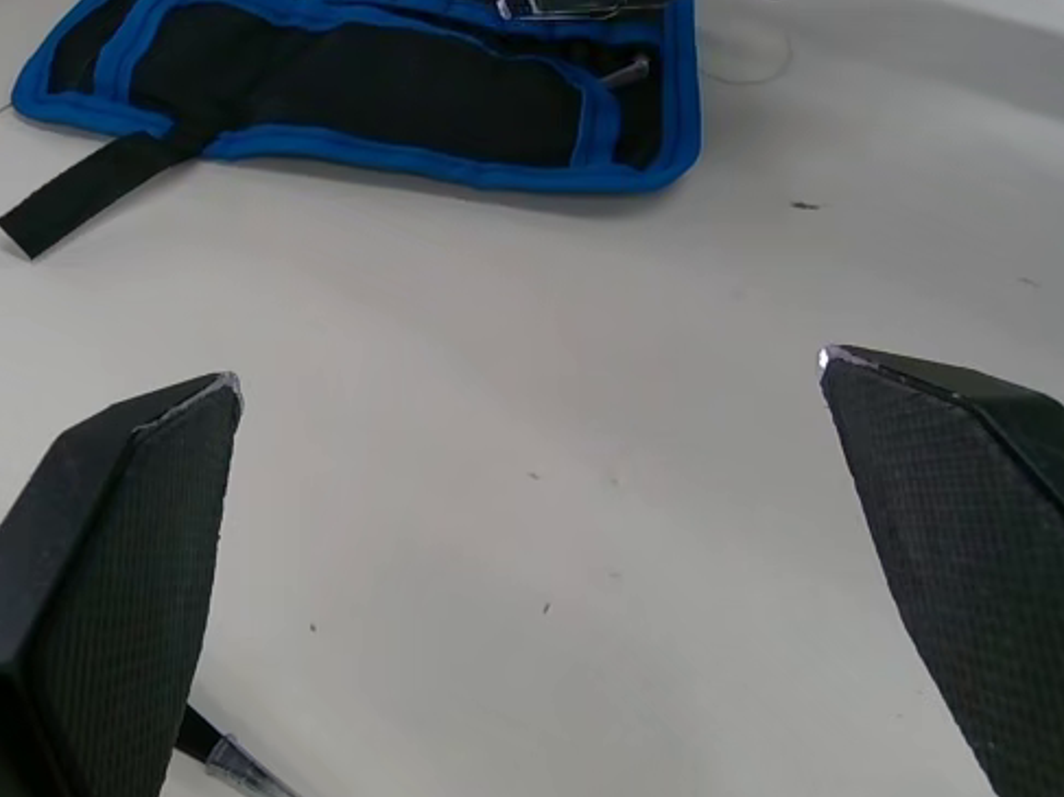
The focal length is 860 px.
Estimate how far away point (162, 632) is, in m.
0.075
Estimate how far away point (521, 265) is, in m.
0.238
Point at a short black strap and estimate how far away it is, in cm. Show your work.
Pixel: (136, 158)
Edge pixels: (11, 238), (189, 127)
Span in the image = sqrt((189 - 11)^2 + (238 - 127)^2) = 210 px
Actual span: about 6.2 cm
Distance = focal length * actual span / span in the image = 860 * 6.2 / 210 = 25.4 cm
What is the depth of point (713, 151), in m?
0.272
